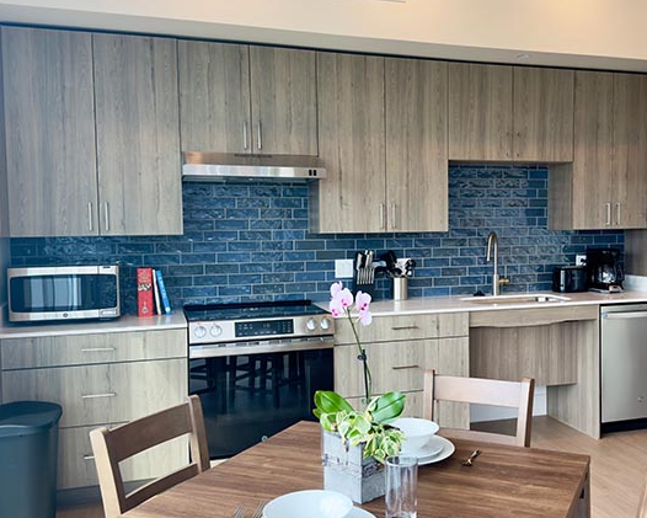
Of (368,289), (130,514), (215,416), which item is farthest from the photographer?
(368,289)

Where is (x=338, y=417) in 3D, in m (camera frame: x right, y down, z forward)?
(0.04, 0.37, 1.49)

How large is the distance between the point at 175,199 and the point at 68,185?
1.80 feet

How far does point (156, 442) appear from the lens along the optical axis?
1.87 metres

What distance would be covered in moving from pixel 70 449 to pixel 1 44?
6.84ft

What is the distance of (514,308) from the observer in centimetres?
398

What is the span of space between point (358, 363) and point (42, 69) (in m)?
2.31

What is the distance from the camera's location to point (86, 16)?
129 inches

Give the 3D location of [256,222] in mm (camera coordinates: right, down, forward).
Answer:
(-426, -238, 4146)

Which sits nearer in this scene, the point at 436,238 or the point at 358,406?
the point at 358,406

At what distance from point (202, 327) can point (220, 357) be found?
20cm

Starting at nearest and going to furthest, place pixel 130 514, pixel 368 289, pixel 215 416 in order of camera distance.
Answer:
1. pixel 130 514
2. pixel 215 416
3. pixel 368 289

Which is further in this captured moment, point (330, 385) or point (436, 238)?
point (436, 238)

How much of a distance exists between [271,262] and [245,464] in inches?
96.1

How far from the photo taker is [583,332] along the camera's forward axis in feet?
14.0

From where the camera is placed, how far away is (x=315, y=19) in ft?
11.4

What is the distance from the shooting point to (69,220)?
350cm

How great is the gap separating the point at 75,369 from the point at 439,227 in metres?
2.28

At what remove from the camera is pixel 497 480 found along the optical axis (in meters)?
1.62

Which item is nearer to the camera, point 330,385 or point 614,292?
point 330,385

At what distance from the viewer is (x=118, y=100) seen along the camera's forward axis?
11.6 feet

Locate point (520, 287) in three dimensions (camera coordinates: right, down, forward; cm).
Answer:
(148, 21, 468)

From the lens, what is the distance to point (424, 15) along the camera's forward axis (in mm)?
3622
